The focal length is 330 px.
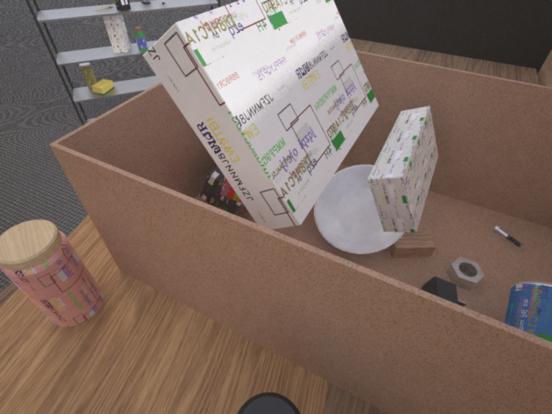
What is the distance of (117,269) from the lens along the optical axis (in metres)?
0.487

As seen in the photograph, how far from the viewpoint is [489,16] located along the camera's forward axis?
999 millimetres

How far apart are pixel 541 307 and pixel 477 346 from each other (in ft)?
0.604

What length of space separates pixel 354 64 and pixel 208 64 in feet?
0.880

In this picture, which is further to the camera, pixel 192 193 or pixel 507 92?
pixel 192 193

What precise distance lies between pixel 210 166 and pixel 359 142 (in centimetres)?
28.2

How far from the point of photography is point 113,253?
451mm

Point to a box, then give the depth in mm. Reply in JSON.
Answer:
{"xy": [268, 98], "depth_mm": 302}

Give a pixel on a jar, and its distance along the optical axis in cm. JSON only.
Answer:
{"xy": [50, 272], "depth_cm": 35.0}

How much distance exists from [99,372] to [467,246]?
544mm

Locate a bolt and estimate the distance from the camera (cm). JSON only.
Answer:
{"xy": [506, 236], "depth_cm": 52.7}

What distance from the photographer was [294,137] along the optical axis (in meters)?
0.322

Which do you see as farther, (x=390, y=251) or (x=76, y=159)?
(x=390, y=251)

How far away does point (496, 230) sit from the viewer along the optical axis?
0.536 m

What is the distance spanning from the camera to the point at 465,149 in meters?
0.536

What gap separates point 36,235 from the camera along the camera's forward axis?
0.350 m

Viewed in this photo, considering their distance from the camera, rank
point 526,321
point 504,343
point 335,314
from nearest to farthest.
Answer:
point 504,343 < point 335,314 < point 526,321

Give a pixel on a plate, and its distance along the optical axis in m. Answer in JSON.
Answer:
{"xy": [352, 213], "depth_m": 0.531}

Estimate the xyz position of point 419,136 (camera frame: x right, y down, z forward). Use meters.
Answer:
(0.189, -0.093, 0.433)

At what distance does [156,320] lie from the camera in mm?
432

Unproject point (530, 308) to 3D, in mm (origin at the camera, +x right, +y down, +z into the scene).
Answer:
(268, 106, 347)
